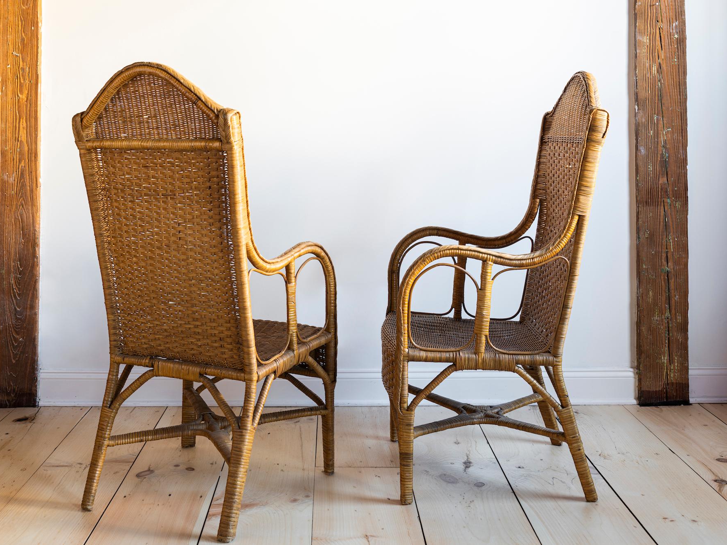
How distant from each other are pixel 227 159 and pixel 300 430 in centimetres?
112

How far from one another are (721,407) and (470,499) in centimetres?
125

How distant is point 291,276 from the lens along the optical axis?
156cm

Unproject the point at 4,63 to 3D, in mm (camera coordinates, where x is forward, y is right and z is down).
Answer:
(2166, -1263, -734)

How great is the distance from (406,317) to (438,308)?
81cm

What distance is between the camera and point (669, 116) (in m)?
2.27

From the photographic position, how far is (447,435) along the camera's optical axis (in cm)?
207

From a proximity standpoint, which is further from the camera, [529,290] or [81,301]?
[81,301]

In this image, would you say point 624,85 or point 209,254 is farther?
point 624,85

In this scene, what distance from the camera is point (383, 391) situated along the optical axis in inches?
91.9

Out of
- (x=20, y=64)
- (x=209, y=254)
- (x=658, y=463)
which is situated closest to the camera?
(x=209, y=254)

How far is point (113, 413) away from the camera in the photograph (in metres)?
1.54

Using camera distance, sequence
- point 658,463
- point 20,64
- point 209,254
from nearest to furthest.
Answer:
point 209,254 → point 658,463 → point 20,64

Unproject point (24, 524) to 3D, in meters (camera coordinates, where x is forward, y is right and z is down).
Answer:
(1.47, -0.81, 0.60)

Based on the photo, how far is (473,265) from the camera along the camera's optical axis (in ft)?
7.49

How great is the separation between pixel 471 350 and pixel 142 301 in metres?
0.81

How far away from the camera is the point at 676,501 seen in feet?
5.27

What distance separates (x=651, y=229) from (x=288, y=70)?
145 centimetres

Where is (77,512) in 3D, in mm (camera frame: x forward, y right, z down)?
(1534, -711, 596)

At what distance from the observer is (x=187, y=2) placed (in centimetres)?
221

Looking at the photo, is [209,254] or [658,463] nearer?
[209,254]

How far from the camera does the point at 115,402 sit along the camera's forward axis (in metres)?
1.54

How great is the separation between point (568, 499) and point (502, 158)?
47.9 inches
